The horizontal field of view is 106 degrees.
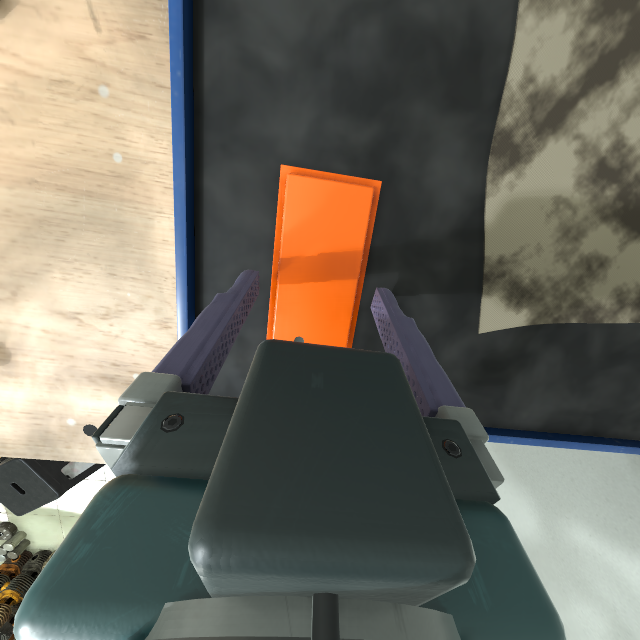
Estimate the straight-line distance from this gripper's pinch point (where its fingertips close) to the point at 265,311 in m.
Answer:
0.051

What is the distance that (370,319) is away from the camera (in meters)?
0.196

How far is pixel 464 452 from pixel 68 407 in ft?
1.410

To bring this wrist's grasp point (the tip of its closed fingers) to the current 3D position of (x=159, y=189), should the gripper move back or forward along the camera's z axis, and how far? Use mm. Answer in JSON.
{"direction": "forward", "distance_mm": 70}

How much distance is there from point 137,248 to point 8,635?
8.604 ft

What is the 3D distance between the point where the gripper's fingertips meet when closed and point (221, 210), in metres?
0.091

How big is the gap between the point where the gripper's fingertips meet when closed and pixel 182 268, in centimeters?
9.9

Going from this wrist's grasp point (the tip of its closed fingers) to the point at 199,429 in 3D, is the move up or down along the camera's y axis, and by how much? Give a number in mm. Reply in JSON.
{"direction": "down", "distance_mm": 46}

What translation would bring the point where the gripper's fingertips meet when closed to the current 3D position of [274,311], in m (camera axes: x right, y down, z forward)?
(-0.035, 0.014, 0.023)

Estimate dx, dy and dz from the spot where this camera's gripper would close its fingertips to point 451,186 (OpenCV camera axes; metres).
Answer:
(0.098, -0.076, 0.005)

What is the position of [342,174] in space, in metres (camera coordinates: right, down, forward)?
(0.016, -0.103, 0.168)

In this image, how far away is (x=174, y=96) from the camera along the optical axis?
14.5 centimetres

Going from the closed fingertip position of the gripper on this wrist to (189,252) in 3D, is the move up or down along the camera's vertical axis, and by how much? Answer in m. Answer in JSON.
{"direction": "up", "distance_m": 0.028}

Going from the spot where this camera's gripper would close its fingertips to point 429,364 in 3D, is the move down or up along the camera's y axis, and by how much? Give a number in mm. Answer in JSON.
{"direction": "down", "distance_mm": 40}

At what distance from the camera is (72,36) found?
8.06 inches

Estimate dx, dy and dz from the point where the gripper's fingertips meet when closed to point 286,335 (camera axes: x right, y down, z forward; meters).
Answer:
(-0.025, 0.034, 0.024)

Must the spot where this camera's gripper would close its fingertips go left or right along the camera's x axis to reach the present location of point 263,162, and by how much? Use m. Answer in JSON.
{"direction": "left", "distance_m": 0.037}

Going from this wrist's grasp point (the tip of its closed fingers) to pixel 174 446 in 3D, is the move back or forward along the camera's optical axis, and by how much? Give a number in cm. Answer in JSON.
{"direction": "back", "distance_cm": 11.7}

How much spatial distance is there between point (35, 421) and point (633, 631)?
108.0cm

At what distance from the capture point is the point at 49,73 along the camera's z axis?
211 mm
